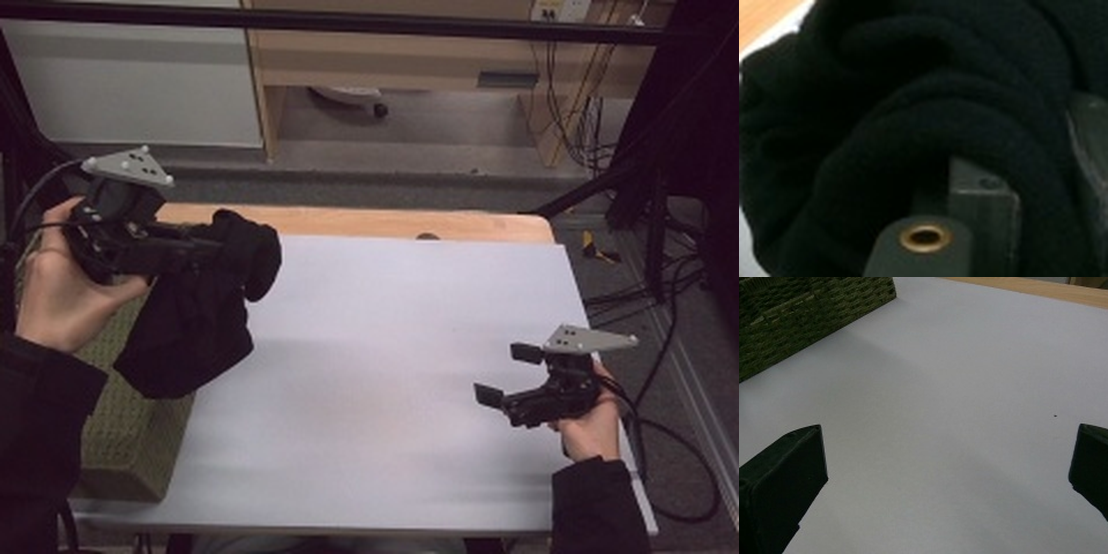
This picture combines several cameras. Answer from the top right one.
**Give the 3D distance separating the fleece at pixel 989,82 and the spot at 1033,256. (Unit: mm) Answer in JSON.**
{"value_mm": 28}

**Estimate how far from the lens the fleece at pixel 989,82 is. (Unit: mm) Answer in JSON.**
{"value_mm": 97}

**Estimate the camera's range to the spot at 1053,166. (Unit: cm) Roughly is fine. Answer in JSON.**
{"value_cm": 9}

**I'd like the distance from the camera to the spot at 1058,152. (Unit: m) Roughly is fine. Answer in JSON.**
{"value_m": 0.09}

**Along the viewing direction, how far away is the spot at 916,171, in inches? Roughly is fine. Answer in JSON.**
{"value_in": 4}

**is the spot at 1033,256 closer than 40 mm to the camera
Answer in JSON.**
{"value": false}

